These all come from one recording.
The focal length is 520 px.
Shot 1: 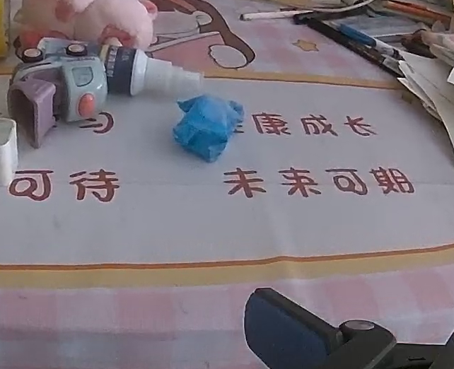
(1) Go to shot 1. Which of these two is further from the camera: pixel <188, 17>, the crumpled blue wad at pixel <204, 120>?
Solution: pixel <188, 17>
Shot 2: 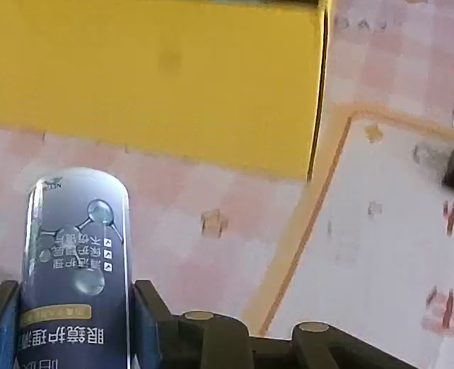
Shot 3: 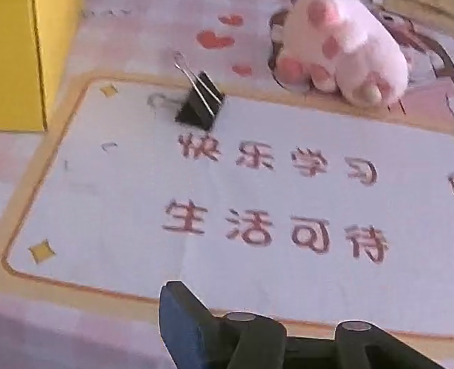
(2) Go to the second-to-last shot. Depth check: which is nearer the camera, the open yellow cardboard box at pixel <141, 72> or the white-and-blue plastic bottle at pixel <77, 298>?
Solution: white-and-blue plastic bottle
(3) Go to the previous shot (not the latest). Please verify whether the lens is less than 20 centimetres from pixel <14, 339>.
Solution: Yes
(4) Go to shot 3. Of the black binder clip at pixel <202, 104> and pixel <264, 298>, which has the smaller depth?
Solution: pixel <264, 298>
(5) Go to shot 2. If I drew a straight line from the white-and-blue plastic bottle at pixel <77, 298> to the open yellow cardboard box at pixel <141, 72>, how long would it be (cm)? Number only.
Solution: 18.7
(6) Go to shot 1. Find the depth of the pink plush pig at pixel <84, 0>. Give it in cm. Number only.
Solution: 35.6
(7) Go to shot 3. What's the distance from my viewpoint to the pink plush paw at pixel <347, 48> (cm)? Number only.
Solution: 37.3
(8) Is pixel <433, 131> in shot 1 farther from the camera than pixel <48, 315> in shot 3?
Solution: Yes
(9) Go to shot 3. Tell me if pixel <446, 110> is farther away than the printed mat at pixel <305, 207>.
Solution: Yes
